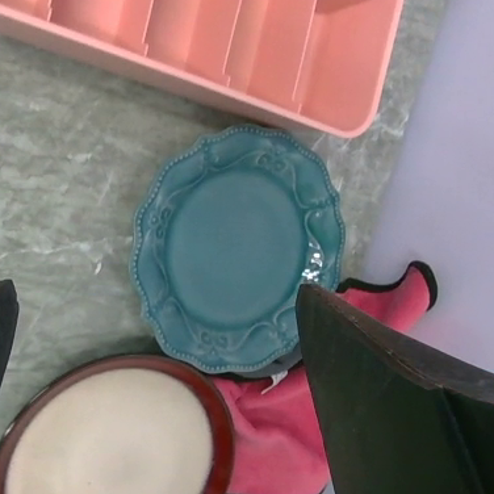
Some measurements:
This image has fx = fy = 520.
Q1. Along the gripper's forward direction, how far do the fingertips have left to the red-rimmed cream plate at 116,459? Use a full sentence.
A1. In the pointing direction, the distance still to close between the jaws and the red-rimmed cream plate at 116,459 is 1.6 in.

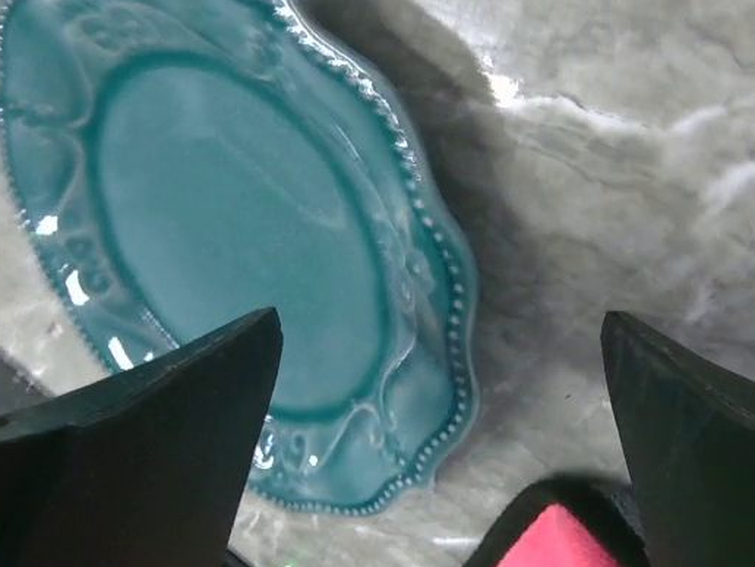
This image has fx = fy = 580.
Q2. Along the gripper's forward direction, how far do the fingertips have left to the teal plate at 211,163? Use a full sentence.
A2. In the pointing direction, the distance still to close between the jaws and the teal plate at 211,163 is 2.4 in.

